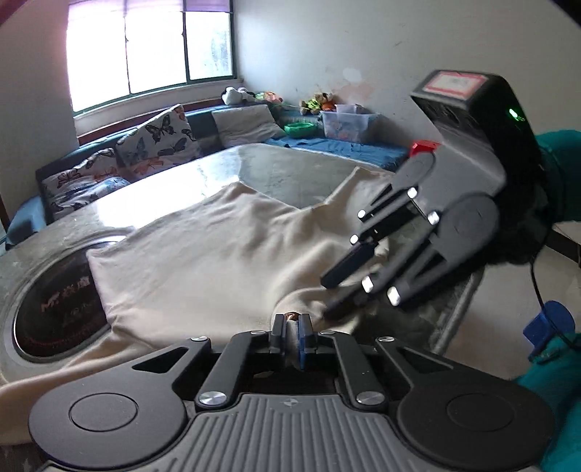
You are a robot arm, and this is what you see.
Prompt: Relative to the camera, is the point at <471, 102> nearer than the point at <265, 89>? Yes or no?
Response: Yes

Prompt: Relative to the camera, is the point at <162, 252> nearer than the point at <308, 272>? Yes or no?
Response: No

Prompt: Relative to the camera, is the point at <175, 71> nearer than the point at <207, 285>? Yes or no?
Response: No

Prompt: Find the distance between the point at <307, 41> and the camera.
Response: Roughly 202.3 cm

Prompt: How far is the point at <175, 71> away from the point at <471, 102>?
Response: Roughly 328.8 cm

